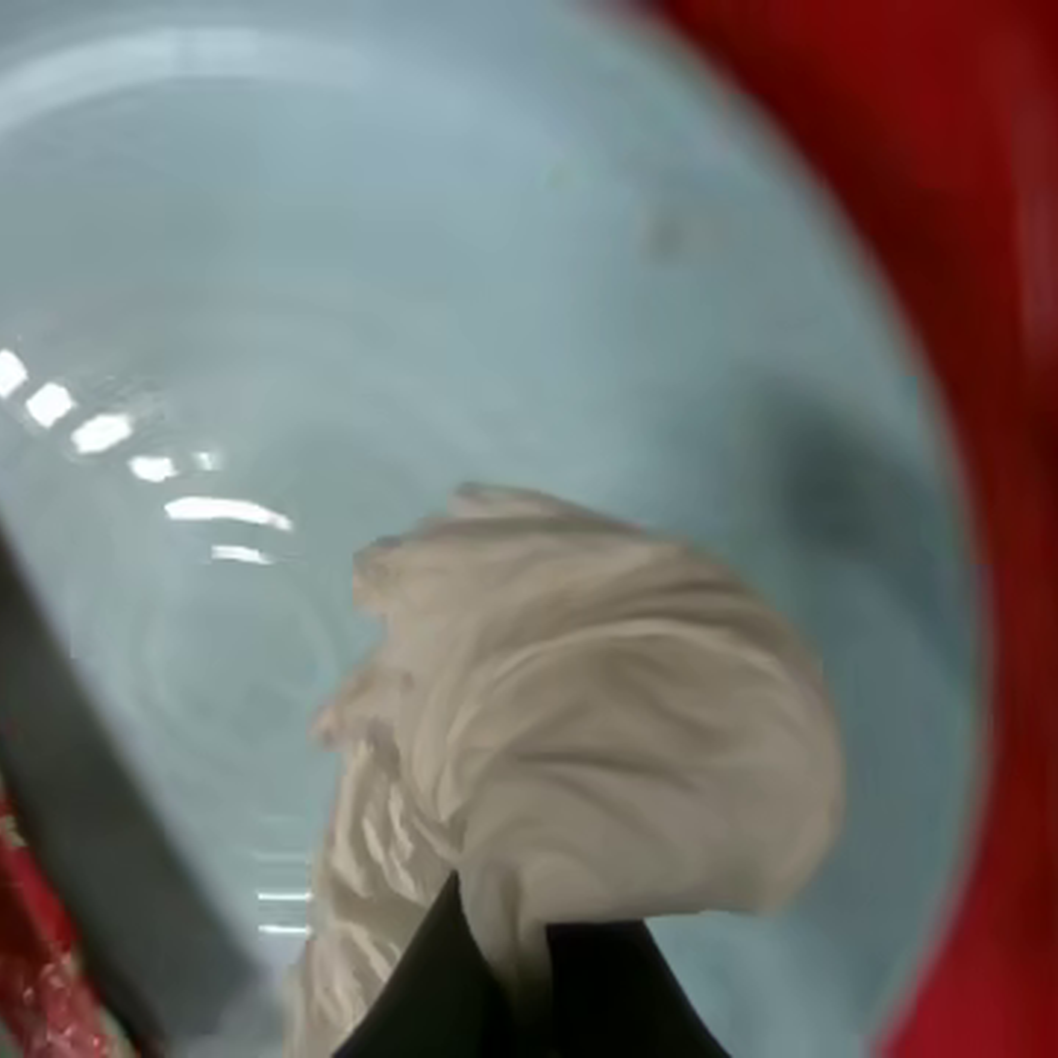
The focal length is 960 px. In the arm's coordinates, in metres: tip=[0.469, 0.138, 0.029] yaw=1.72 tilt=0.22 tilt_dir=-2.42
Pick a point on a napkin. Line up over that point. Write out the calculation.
Napkin: at (586, 733)
Spot straight below the gripper: (565, 715)
Gap right in the picture ≈ 0.004 m
Gap up in the picture ≈ 0.009 m
Picture right, in the arm's axes = (cos(yaw), sin(yaw)) = (cos(1.72), sin(1.72)) = (-0.149, 0.989)
Picture up, in the arm's axes = (-sin(yaw), cos(yaw)) = (-0.989, -0.149)
Move = gap right × picture right + gap up × picture up = 0.004 × (-0.149, 0.989) + 0.009 × (-0.989, -0.149) = (-0.009, 0.003) m
New position = tip + move = (0.469, 0.138) + (-0.009, 0.003) = (0.460, 0.141) m
Length of the move = √((-0.009)² + 0.003²) = 0.009 m
Lined up already (within 0.02 m)? 0.009 < 0.02, so yes
